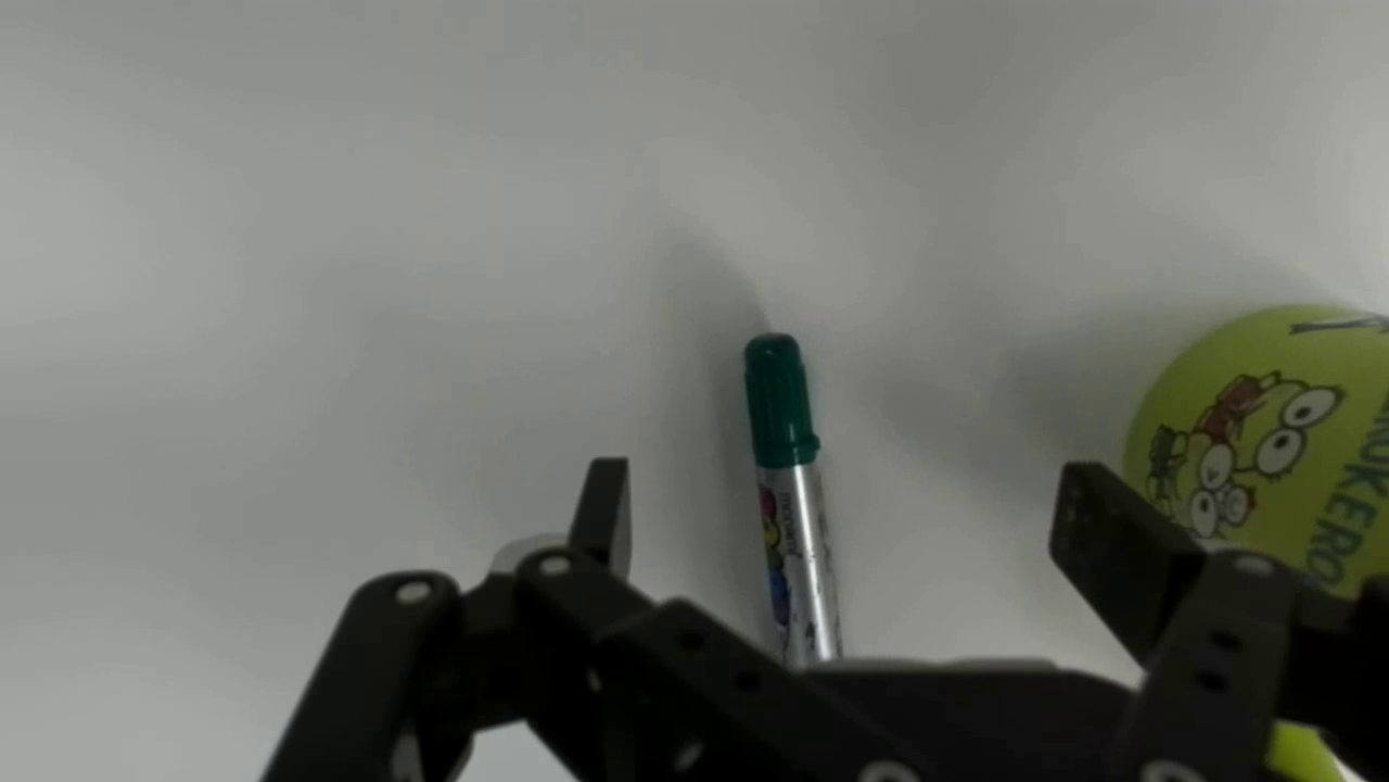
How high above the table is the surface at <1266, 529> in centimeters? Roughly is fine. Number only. 6
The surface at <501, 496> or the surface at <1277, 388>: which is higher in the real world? surface at <1277, 388>
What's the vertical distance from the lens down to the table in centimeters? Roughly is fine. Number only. 21
